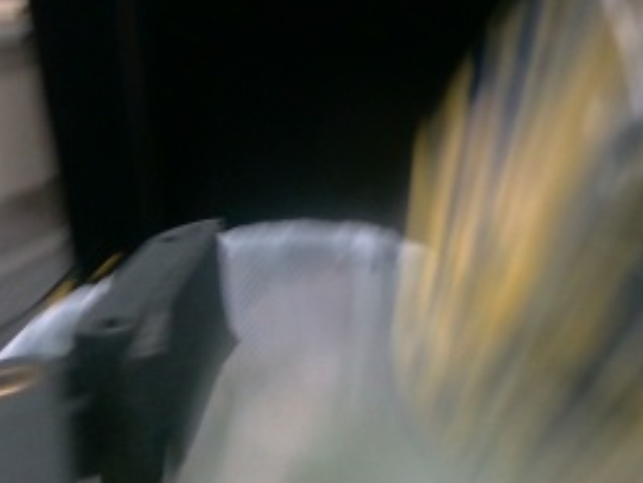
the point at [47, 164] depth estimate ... 5.8 feet
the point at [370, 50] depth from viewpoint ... 3.8 feet
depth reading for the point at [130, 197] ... 5.0 feet
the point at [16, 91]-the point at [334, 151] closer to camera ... the point at [334, 151]
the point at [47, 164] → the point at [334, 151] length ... 3.2 feet
